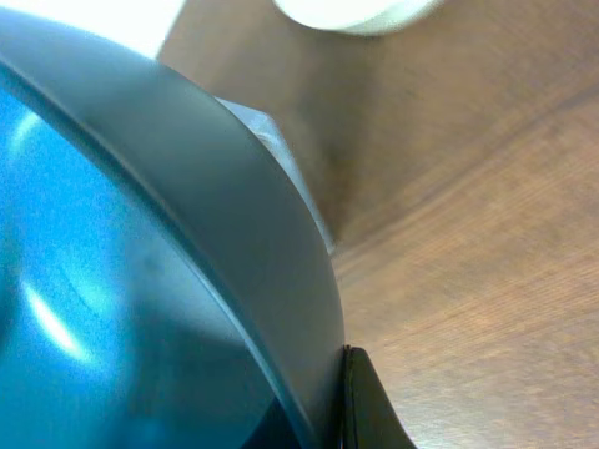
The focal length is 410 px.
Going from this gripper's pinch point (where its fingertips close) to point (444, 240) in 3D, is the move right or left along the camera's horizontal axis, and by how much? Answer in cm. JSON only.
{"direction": "right", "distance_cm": 9.8}

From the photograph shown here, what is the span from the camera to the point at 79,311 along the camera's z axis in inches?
6.35

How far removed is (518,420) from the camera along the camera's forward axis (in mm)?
252

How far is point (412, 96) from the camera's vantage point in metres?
0.291

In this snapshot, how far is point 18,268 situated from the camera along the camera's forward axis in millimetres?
157

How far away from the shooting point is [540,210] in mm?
236

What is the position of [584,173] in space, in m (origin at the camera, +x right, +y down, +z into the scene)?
(0.161, -0.029, 0.219)

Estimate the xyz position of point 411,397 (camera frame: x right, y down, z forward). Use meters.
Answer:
(0.087, 0.134, 0.308)

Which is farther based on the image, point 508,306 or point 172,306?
point 508,306

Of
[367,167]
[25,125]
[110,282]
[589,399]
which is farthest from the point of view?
[367,167]

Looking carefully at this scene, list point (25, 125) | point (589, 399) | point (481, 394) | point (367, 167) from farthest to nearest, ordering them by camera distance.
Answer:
point (367, 167), point (481, 394), point (589, 399), point (25, 125)

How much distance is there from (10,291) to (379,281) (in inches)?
9.44

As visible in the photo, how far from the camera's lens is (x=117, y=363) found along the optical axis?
163 mm

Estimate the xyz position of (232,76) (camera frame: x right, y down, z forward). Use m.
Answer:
(-0.071, -0.160, 0.440)

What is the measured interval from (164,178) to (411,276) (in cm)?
26.3

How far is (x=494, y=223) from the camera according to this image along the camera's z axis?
25.6 cm

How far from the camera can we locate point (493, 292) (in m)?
0.259

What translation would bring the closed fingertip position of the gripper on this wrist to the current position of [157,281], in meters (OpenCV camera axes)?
(-0.057, -0.014, 0.057)

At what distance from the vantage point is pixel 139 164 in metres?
0.063

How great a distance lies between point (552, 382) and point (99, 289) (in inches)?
9.98

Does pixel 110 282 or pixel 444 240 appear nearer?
pixel 110 282

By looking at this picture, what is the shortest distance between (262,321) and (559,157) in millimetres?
233

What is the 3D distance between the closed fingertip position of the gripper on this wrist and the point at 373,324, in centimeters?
24.5

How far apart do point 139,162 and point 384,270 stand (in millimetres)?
274

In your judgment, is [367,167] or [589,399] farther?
[367,167]

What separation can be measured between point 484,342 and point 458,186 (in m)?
0.107

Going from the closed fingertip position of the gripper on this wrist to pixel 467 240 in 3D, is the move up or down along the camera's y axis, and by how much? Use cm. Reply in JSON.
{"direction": "up", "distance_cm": 2.4}
